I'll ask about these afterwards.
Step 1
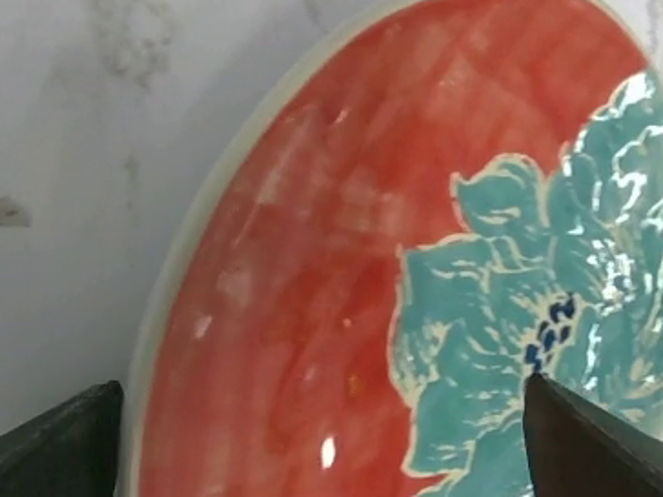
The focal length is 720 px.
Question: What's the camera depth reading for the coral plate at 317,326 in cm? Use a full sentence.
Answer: The camera sees the coral plate at 317,326 at a depth of 16.6 cm.

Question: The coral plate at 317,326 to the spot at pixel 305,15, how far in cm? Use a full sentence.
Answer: Measured in 3D, the distance from the coral plate at 317,326 to the spot at pixel 305,15 is 7.1 cm.

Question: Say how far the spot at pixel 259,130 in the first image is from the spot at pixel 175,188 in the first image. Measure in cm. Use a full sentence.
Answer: The distance separating the spot at pixel 259,130 in the first image and the spot at pixel 175,188 in the first image is roughly 3.1 cm.

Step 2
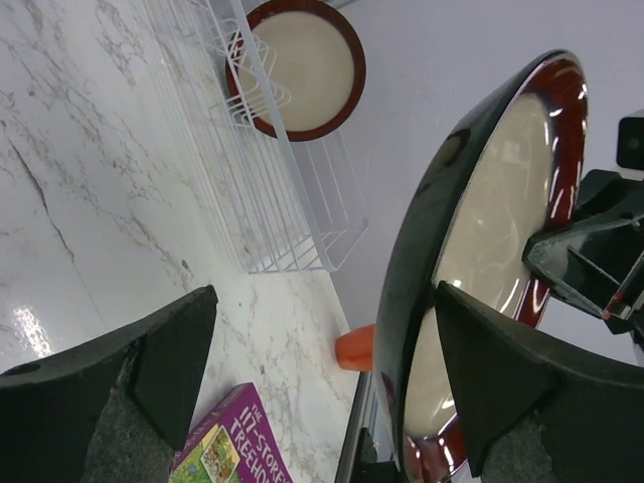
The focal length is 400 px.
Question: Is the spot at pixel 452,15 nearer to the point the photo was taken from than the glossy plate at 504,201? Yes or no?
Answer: No

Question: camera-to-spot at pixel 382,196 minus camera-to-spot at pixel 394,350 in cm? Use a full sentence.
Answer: Relative to the spot at pixel 394,350, the spot at pixel 382,196 is further back by 68.6 cm.

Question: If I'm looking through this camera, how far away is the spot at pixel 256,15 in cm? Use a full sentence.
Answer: The distance from the camera to the spot at pixel 256,15 is 55.7 cm.

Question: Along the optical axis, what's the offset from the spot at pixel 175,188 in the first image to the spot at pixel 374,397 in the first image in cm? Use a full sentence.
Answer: The front-to-back separation from the spot at pixel 175,188 in the first image back to the spot at pixel 374,397 in the first image is 3.2 cm.

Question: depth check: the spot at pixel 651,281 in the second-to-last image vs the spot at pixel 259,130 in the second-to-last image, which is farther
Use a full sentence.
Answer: Checking the spot at pixel 651,281 in the second-to-last image against the spot at pixel 259,130 in the second-to-last image, the farther from the camera turns out to be the spot at pixel 651,281 in the second-to-last image.

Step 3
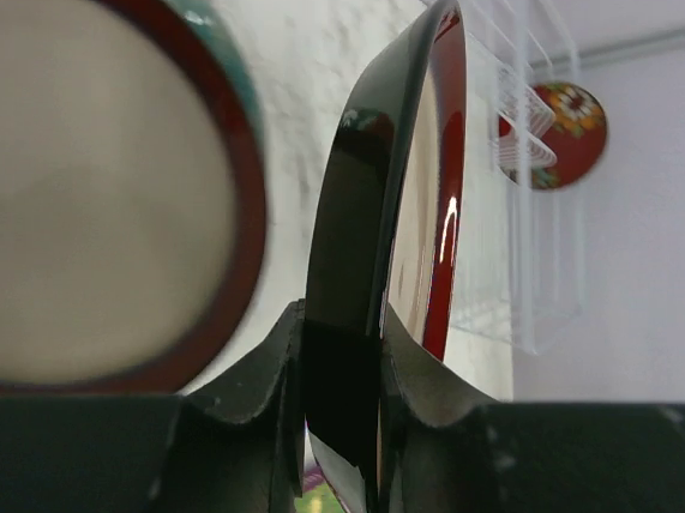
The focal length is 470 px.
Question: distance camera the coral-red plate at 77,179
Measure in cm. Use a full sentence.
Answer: The camera sees the coral-red plate at 77,179 at a depth of 22.7 cm.

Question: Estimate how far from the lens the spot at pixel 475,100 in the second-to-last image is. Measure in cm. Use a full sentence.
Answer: The spot at pixel 475,100 in the second-to-last image lies at roughly 71.9 cm from the camera.

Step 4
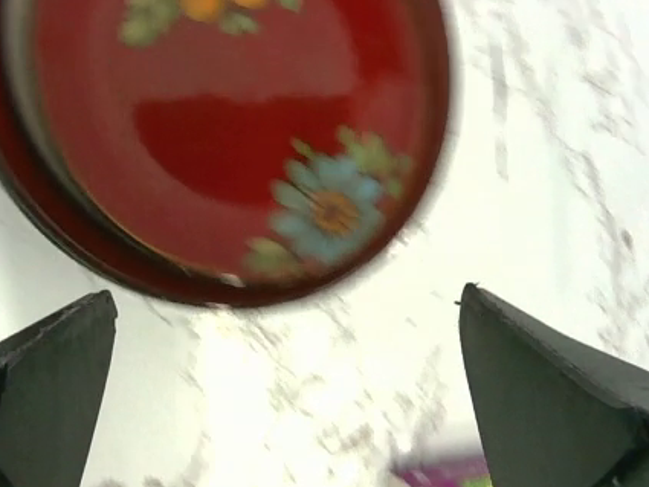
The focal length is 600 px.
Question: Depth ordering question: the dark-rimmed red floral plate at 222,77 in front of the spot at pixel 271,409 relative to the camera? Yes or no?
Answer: Yes

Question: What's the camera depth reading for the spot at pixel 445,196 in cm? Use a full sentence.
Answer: Measured from the camera, the spot at pixel 445,196 is 34.1 cm away.

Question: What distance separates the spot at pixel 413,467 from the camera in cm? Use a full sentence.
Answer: In camera coordinates, the spot at pixel 413,467 has a depth of 33.9 cm.

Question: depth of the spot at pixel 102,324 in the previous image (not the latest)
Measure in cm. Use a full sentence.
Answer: The spot at pixel 102,324 in the previous image (not the latest) is at a depth of 22.8 cm.

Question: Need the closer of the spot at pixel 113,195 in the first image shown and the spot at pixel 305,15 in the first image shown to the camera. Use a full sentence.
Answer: Of the spot at pixel 305,15 in the first image shown and the spot at pixel 113,195 in the first image shown, the one nearer the lens is the spot at pixel 113,195 in the first image shown.

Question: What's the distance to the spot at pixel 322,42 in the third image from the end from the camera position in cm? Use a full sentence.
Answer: The spot at pixel 322,42 in the third image from the end has a depth from the camera of 57.0 cm.

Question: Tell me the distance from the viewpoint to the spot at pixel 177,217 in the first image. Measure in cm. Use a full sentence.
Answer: Seen from the camera, the spot at pixel 177,217 in the first image lies at a depth of 15.4 cm.

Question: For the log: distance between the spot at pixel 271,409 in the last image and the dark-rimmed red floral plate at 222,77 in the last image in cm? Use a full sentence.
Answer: The real-world distance between the spot at pixel 271,409 in the last image and the dark-rimmed red floral plate at 222,77 in the last image is approximately 16.3 cm.

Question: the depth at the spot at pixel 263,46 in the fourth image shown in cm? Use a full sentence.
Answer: The range from the camera to the spot at pixel 263,46 in the fourth image shown is 23.1 cm.

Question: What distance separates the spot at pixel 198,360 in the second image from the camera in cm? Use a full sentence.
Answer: The camera depth at the spot at pixel 198,360 in the second image is 13.1 cm.

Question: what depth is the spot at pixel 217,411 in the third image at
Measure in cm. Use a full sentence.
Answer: In camera coordinates, the spot at pixel 217,411 in the third image has a depth of 6.6 cm.

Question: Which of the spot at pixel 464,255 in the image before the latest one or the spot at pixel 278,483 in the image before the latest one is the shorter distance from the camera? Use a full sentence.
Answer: Comparing how far the spot at pixel 464,255 in the image before the latest one and the spot at pixel 278,483 in the image before the latest one are from the camera, the nearer is the spot at pixel 278,483 in the image before the latest one.

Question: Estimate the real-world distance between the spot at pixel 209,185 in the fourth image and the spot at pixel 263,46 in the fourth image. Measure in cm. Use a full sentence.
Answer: The straight-line distance between the spot at pixel 209,185 in the fourth image and the spot at pixel 263,46 in the fourth image is 6.0 cm.

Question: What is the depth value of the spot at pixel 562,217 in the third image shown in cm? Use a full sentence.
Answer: Seen from the camera, the spot at pixel 562,217 in the third image shown lies at a depth of 79.9 cm.

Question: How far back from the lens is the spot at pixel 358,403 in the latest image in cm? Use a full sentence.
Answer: The range from the camera to the spot at pixel 358,403 in the latest image is 32.1 cm.

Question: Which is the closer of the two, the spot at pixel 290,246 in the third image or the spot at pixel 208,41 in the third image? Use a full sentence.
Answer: Of the spot at pixel 290,246 in the third image and the spot at pixel 208,41 in the third image, the camera is closer to the spot at pixel 208,41 in the third image.

